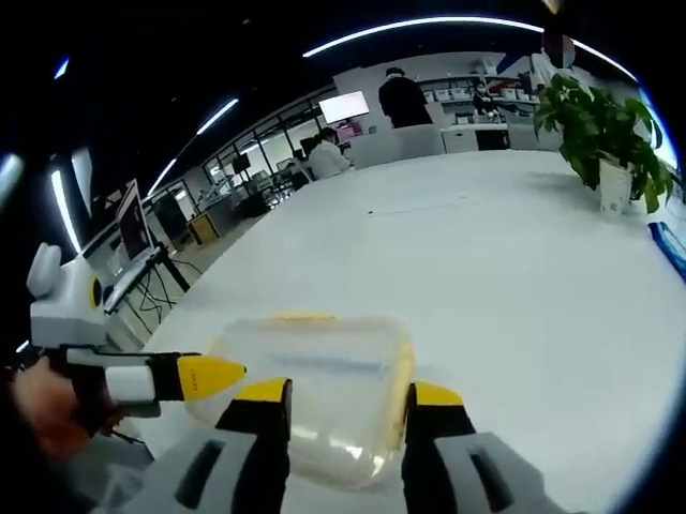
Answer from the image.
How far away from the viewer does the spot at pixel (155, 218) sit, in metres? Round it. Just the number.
4.26

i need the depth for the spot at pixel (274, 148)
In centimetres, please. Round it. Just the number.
496

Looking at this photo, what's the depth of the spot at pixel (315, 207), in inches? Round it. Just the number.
28

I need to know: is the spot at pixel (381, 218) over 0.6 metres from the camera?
no

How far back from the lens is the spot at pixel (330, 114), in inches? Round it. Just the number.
90

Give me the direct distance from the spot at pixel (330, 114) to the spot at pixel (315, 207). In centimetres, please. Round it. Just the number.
237

